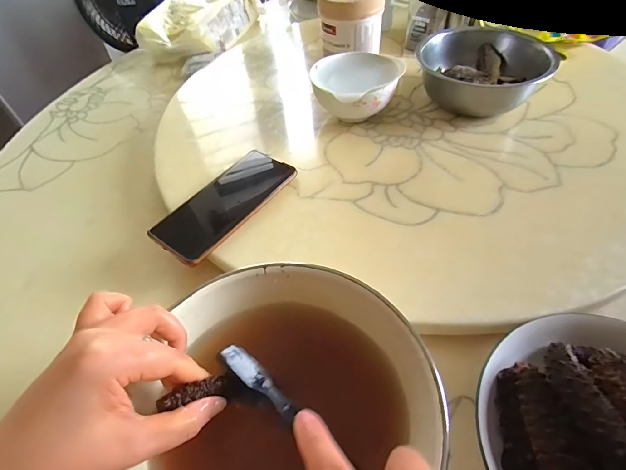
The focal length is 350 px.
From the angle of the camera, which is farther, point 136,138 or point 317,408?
point 136,138

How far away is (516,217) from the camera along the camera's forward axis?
35.2 cm

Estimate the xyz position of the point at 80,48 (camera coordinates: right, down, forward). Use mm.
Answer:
(-757, -609, 1157)

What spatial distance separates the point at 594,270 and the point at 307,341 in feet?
0.854

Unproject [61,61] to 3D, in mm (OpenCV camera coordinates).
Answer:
(-792, -545, 1115)

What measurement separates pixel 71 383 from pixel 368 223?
0.264 meters

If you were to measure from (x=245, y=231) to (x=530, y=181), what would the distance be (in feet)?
0.999

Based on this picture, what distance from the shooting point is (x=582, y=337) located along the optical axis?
0.276 meters

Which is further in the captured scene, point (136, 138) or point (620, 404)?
point (136, 138)

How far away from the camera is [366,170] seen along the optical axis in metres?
0.407

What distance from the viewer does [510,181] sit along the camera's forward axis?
37.9cm

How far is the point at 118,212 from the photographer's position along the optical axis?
0.446 meters

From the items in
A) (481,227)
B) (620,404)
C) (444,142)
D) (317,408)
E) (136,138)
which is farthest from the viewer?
(136,138)

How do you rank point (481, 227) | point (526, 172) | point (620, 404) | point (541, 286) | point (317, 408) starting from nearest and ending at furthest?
point (620, 404), point (317, 408), point (541, 286), point (481, 227), point (526, 172)

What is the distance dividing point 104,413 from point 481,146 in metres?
0.436

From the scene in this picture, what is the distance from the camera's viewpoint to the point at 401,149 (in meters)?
0.428

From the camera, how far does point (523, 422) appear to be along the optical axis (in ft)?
0.789

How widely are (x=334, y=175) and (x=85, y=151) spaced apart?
15.74 inches

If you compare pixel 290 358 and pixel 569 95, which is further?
pixel 569 95

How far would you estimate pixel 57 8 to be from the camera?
3.425ft

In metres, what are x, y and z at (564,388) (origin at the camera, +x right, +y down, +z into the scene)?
(0.160, 0.098, 0.226)

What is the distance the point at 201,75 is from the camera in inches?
24.37

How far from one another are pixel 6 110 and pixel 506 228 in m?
1.257
